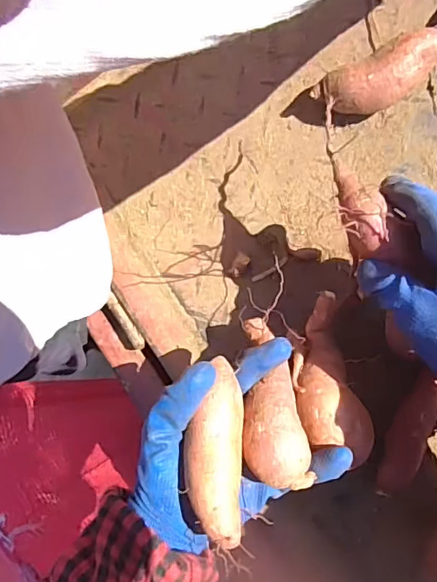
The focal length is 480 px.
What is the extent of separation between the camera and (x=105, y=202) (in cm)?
47.3

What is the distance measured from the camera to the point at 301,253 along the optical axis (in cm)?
42.8

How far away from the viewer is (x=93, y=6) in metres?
0.124

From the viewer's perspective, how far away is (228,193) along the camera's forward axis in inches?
17.67

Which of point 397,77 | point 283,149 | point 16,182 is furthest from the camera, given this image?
point 283,149

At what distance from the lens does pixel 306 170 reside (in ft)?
1.427

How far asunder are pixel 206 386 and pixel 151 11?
0.214 metres

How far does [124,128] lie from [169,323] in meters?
0.184

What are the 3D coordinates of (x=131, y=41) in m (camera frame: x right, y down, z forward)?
(-0.021, -0.062, 0.132)

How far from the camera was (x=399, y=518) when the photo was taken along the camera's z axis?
1.256ft

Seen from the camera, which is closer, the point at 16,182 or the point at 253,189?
the point at 16,182

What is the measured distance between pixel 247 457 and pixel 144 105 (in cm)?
33.1

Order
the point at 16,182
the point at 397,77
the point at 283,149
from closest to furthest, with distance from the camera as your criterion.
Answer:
1. the point at 16,182
2. the point at 397,77
3. the point at 283,149

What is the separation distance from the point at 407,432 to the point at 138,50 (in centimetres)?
33.8

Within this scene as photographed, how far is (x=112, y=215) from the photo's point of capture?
47.4 cm

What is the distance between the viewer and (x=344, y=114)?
0.421 metres

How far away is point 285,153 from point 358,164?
2.56 inches

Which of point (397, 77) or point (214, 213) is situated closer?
point (397, 77)

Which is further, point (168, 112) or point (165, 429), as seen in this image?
point (168, 112)

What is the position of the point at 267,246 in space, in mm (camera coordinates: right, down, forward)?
(45, -38, 436)

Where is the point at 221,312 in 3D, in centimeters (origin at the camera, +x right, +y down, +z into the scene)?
(0.4, 2.1, 44.1)

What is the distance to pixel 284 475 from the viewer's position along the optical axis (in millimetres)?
298

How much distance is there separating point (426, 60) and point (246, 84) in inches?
6.09
